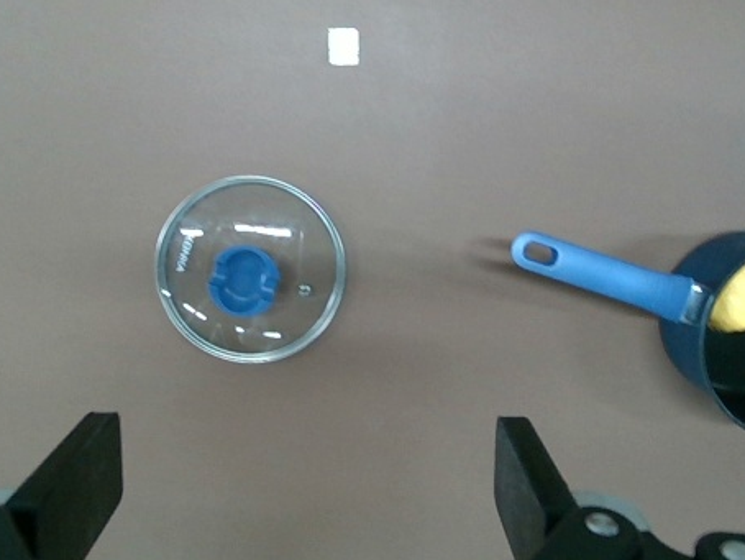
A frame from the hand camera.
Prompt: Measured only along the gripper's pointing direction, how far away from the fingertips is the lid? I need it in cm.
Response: 37.1 cm

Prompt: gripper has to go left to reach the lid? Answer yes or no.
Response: yes

